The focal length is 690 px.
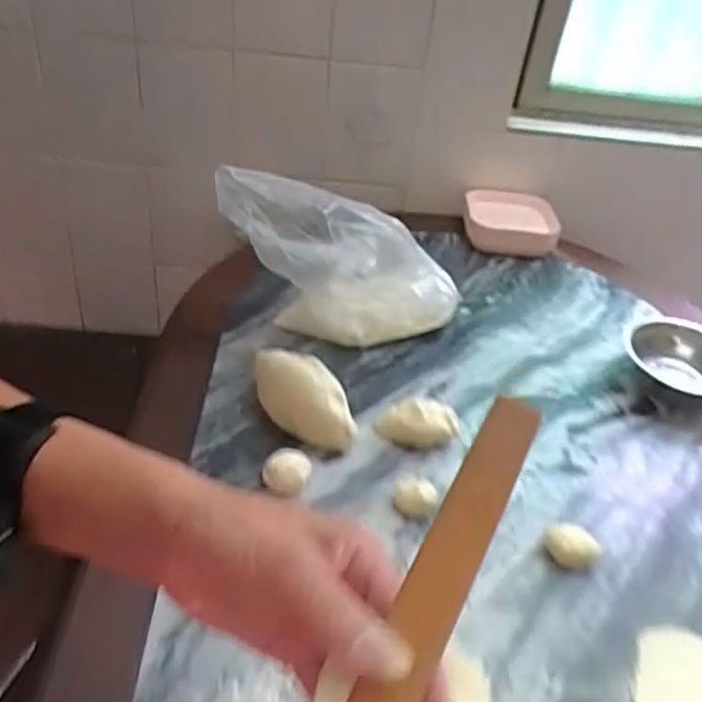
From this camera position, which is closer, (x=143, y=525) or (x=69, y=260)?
(x=143, y=525)

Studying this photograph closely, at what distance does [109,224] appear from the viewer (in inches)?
52.86

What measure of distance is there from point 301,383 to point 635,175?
914 millimetres

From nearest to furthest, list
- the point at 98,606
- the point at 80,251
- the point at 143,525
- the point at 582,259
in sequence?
the point at 143,525
the point at 98,606
the point at 582,259
the point at 80,251

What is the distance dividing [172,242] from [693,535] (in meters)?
1.023

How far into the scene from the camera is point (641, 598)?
0.646 meters

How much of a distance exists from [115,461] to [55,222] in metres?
1.184

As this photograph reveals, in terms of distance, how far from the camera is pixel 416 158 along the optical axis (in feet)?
3.982

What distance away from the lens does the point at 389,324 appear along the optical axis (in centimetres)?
91.6

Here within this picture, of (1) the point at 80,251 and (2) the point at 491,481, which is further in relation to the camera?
(1) the point at 80,251

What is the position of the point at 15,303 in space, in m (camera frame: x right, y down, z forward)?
(-0.726, -0.104, 1.481)

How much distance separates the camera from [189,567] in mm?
300

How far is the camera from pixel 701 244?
4.874ft

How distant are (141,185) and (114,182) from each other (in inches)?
2.02

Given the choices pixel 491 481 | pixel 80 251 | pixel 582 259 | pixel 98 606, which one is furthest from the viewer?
pixel 80 251

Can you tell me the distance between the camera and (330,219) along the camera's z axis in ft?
2.575

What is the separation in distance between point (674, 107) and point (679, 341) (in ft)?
1.906

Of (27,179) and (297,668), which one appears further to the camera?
(27,179)

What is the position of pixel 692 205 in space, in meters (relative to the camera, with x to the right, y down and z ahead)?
(0.697, -0.298, 1.401)

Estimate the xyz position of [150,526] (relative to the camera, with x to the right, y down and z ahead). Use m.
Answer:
(-0.089, 0.077, 0.303)

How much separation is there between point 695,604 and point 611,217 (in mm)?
946

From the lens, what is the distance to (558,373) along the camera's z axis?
925 mm

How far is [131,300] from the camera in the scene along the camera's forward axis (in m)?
1.461
